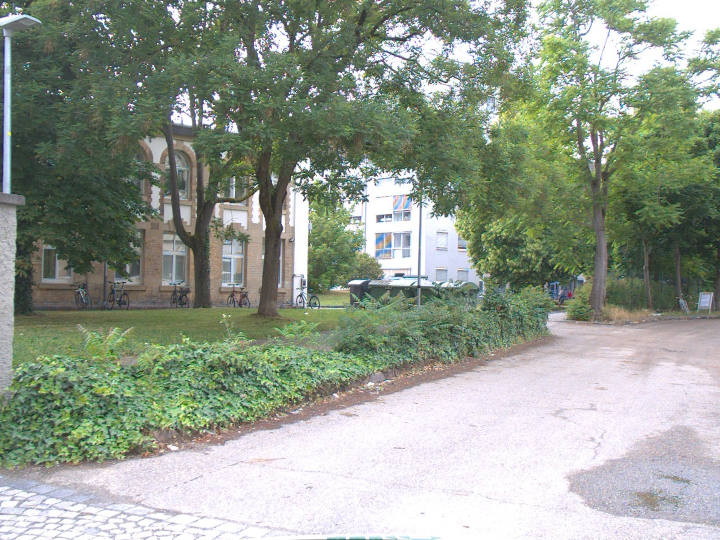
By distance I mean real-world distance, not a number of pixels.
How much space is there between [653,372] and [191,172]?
78.4 feet

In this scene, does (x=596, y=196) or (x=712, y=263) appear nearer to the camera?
(x=596, y=196)

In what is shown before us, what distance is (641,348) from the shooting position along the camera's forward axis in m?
18.7

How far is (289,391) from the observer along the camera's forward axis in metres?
7.74

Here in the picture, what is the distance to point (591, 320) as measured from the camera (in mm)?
29307

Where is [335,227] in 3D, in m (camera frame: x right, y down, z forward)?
(-1.78, -3.00, 52.94)

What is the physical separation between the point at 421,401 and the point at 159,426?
3.81m

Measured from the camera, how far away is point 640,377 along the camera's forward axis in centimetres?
1243

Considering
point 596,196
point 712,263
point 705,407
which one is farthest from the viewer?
point 712,263

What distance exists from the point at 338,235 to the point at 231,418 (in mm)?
45313

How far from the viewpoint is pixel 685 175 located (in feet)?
100

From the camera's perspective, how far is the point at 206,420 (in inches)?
249

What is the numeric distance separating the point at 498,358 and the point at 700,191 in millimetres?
22089

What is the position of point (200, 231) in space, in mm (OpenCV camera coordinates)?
(-5812, -1320, 26442)

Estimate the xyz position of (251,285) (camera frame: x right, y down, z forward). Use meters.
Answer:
(-5.12, 0.67, 34.19)

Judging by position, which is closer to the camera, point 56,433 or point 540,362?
point 56,433

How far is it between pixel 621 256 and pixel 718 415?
31.3m

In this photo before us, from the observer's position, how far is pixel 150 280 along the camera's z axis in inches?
1223

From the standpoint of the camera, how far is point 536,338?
20124 millimetres

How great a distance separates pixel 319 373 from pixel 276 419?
4.14 feet

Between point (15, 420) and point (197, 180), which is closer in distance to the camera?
point (15, 420)

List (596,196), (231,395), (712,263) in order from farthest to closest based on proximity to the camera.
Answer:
(712,263) → (596,196) → (231,395)

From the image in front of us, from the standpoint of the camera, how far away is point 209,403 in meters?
6.67
